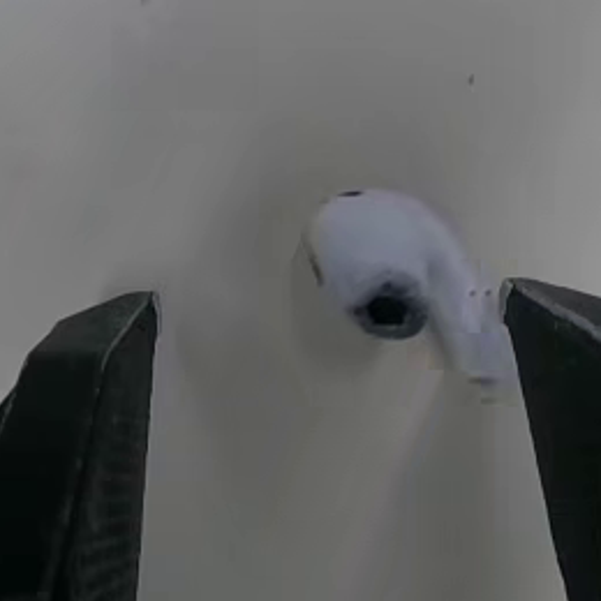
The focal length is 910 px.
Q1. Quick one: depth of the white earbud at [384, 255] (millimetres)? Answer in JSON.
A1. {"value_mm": 105}

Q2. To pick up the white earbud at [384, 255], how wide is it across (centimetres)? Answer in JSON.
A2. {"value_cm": 1.5}

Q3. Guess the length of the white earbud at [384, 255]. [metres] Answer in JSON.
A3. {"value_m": 0.032}

